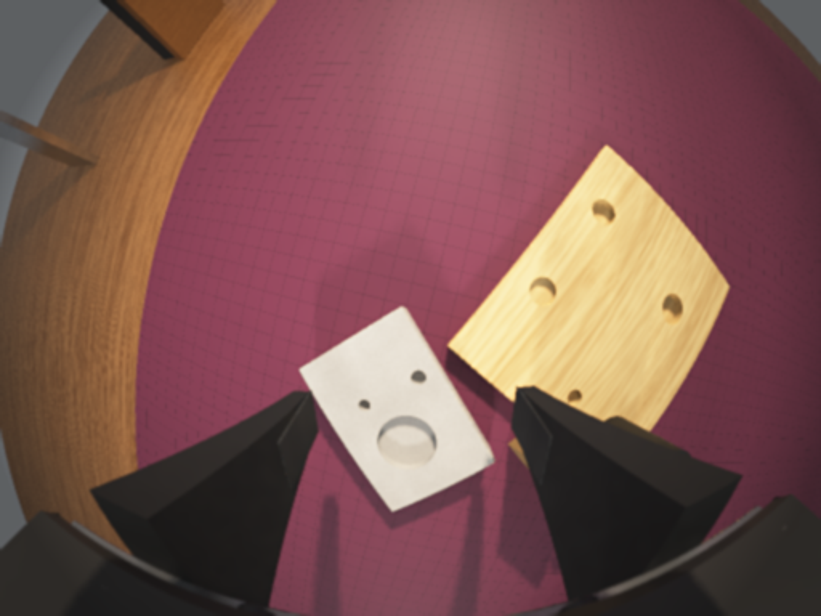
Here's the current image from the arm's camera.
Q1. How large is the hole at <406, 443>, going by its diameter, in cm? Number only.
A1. 2.5

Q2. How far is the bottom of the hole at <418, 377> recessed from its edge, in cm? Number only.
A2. 0.4

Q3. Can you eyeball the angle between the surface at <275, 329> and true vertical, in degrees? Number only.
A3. 90

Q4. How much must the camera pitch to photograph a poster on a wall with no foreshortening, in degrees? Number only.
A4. 85

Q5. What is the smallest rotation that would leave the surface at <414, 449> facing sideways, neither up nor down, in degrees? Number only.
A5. 90

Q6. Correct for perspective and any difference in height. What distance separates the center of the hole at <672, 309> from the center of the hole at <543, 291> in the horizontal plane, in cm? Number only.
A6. 7.6

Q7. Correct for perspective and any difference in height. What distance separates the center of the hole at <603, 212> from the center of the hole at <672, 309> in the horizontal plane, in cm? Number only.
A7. 6.2

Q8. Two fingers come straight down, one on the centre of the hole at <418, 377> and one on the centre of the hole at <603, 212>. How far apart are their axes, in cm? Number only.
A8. 11.6

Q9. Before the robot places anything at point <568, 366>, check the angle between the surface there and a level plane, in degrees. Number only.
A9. 0

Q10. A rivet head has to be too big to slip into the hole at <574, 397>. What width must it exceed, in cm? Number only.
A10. 0.8

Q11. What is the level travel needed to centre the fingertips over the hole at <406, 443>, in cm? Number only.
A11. 2.2

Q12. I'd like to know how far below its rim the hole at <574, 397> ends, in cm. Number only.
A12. 0.5

